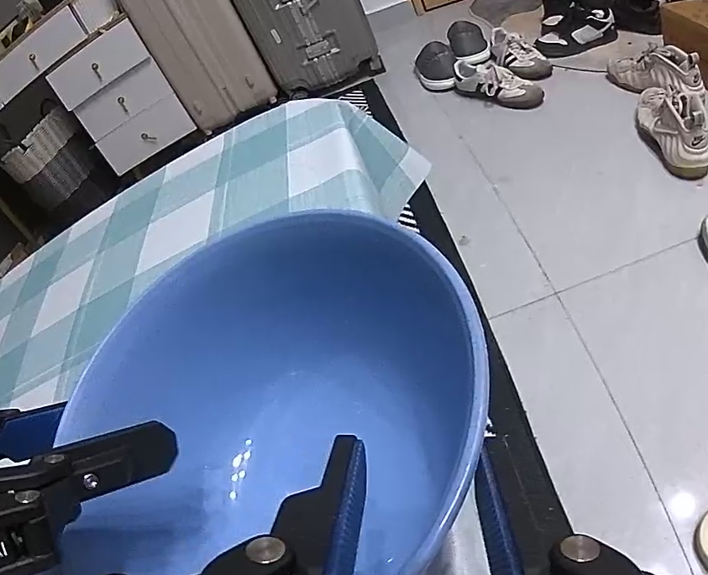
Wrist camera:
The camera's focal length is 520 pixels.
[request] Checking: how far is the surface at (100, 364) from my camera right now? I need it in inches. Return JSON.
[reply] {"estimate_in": 7.8}
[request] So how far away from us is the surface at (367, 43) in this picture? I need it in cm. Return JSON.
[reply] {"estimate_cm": 174.0}
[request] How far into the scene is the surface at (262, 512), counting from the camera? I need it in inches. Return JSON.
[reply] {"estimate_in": 7.6}
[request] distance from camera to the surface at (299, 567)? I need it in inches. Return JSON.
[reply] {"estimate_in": 3.0}
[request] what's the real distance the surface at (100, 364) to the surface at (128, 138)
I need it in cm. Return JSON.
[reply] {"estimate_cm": 190.3}
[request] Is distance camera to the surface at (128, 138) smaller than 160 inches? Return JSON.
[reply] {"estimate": true}
